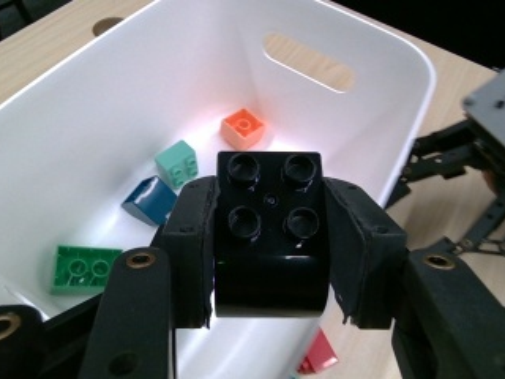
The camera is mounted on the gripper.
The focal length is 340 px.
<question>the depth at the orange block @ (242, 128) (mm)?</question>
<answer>331 mm</answer>
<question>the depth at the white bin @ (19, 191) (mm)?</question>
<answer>203 mm</answer>
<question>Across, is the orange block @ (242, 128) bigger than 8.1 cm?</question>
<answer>no</answer>
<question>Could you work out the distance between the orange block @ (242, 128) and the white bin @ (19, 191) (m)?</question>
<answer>0.194 m</answer>
